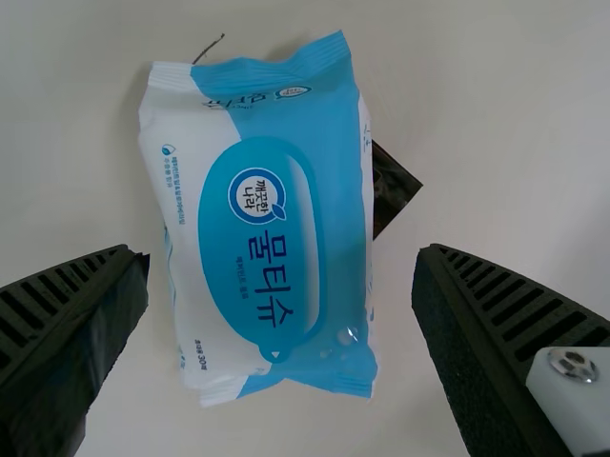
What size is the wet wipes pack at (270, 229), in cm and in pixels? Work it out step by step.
True span ≈ 12.6 cm
Edges: (242, 58), (295, 380)
Span in the image = sqrt((295 - 242)^2 + (380 - 58)^2) = 326 px
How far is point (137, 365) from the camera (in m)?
0.195
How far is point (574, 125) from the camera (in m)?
0.169
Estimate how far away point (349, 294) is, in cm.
13.2
